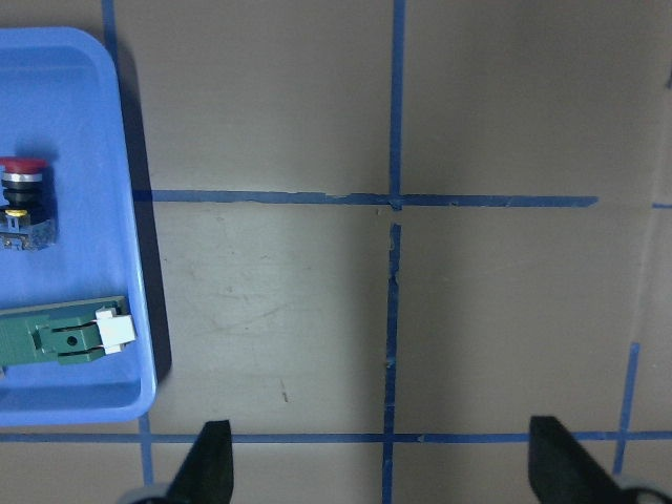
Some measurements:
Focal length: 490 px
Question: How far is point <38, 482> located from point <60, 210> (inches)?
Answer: 11 inches

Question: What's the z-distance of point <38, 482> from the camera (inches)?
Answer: 19 inches

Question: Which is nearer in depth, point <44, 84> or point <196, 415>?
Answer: point <44, 84>

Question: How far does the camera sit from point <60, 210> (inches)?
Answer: 17 inches

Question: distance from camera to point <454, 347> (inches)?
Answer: 19 inches

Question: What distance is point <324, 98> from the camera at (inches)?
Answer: 16 inches

